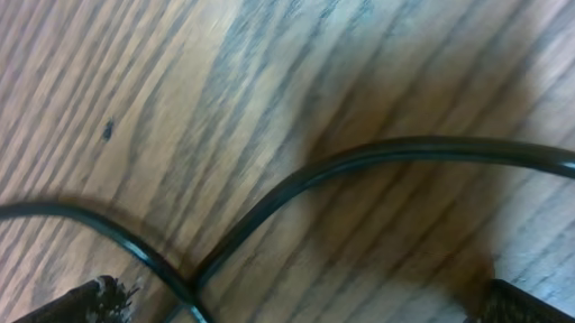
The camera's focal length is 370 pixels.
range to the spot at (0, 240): 13 cm
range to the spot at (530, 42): 8 cm
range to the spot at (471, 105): 8 cm
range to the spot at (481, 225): 9 cm
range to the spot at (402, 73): 9 cm
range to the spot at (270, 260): 11 cm
